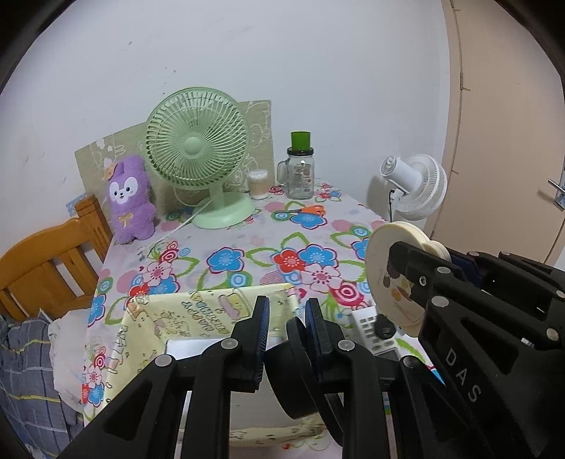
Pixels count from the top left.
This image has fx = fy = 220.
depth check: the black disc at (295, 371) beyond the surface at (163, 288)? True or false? false
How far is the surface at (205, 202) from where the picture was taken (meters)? 0.551 meters from the camera.
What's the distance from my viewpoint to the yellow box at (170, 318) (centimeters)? It's about 22.3 centimeters away.
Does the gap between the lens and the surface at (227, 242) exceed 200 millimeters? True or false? true
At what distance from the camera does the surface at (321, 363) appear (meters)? I'd say 0.068 meters.
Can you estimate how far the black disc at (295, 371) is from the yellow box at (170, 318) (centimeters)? My estimate is 20.2 centimeters.
